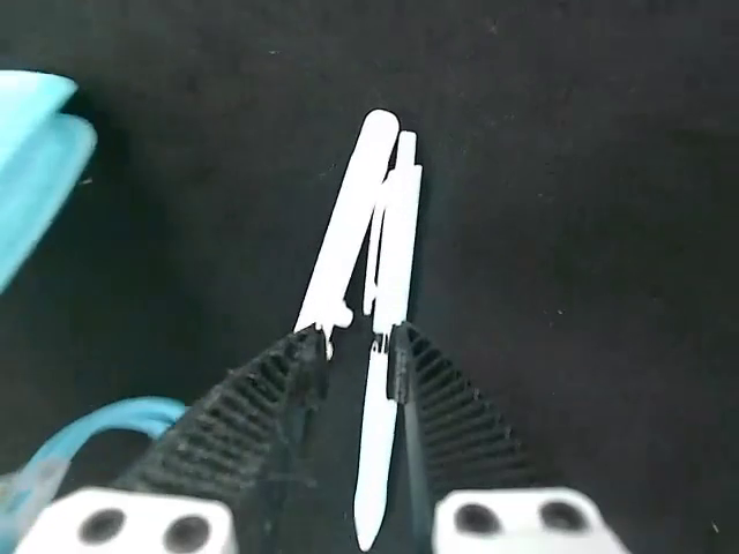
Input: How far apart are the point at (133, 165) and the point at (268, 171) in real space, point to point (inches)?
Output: 1.9
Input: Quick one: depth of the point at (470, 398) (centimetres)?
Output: 10.3
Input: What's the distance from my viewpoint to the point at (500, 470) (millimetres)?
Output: 87
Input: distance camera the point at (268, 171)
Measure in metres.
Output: 0.181
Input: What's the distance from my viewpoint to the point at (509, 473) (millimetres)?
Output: 86
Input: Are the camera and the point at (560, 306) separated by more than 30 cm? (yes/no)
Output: No.
